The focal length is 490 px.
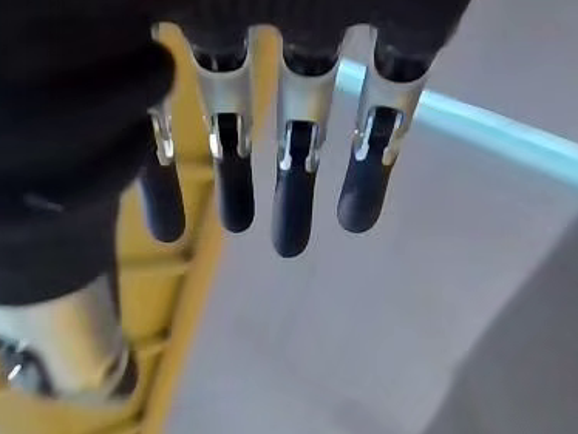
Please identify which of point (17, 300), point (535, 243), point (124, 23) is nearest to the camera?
point (124, 23)

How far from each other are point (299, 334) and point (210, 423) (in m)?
0.296

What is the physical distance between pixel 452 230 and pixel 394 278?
0.362 feet

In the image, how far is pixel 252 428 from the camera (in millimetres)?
902

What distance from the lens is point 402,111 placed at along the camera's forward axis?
151 mm

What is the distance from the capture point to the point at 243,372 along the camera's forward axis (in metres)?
0.910

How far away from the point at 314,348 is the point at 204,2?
0.810 meters

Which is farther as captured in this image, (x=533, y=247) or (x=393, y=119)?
(x=533, y=247)

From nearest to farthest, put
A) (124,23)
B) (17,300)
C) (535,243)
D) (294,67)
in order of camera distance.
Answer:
(124,23), (17,300), (294,67), (535,243)

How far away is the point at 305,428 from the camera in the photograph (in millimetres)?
848

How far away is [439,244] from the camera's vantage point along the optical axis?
73.4 cm

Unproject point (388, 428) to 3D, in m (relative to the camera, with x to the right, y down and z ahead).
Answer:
(0.162, 0.345, 0.776)

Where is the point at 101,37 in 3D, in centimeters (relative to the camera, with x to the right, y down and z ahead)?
(-2.4, -2.3, 6.3)

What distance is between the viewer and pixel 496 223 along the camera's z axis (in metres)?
0.695

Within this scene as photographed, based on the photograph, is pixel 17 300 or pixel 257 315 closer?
pixel 17 300

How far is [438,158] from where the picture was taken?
0.730m

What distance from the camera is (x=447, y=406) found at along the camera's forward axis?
73.1cm

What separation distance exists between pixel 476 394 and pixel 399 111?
2.210 feet

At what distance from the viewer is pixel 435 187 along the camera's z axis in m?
0.735

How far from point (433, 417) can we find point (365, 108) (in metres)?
0.708

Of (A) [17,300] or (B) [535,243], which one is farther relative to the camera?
(B) [535,243]

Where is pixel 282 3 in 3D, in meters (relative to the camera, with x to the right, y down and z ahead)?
(-0.001, -0.032, 0.080)

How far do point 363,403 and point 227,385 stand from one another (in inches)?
11.02
